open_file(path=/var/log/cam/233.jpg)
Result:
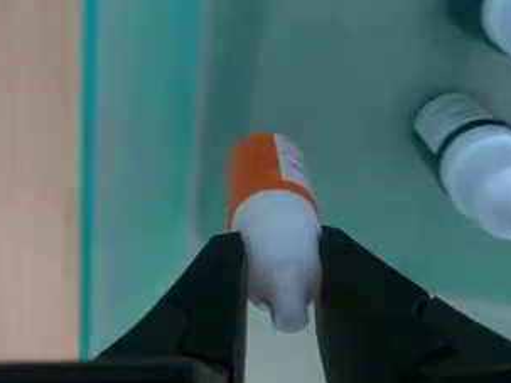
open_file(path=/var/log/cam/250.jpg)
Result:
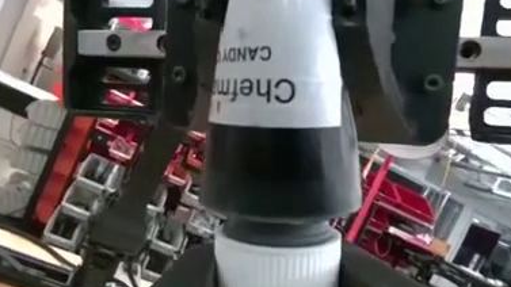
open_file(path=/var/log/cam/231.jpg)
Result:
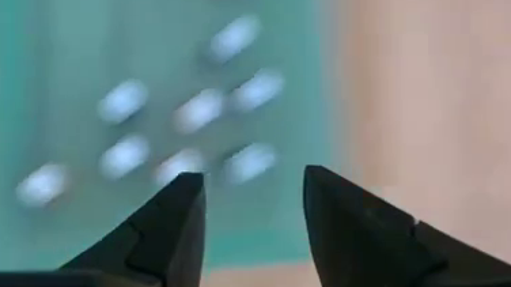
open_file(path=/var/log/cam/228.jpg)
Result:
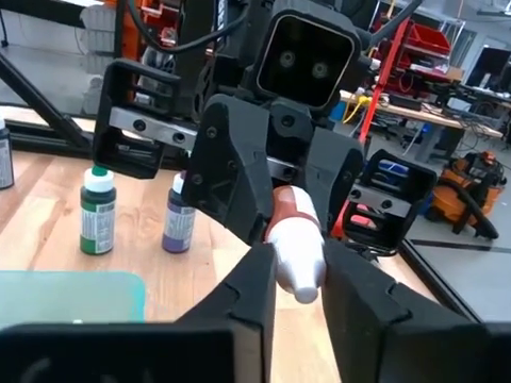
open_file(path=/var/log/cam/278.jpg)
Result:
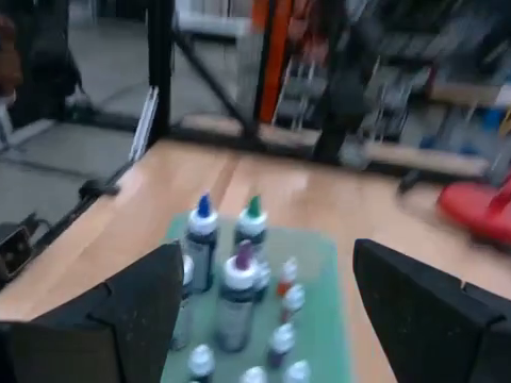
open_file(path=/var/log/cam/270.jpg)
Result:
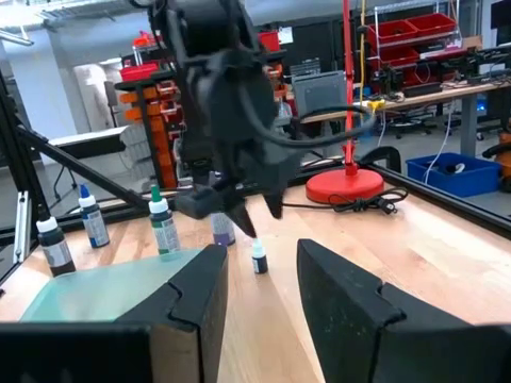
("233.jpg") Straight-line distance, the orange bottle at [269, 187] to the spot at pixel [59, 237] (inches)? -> 2.9 inches
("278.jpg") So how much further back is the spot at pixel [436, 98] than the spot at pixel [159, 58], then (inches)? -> 58.0 inches
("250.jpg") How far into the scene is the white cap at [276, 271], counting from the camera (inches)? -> 3.2 inches
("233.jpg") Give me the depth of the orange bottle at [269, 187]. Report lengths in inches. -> 3.7 inches
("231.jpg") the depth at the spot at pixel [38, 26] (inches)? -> 10.0 inches
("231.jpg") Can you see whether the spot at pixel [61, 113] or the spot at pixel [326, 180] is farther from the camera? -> the spot at pixel [61, 113]
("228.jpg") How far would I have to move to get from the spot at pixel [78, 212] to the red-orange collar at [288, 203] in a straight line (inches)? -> 15.6 inches
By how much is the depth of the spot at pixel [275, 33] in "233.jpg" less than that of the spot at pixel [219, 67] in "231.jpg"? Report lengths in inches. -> 6.6 inches
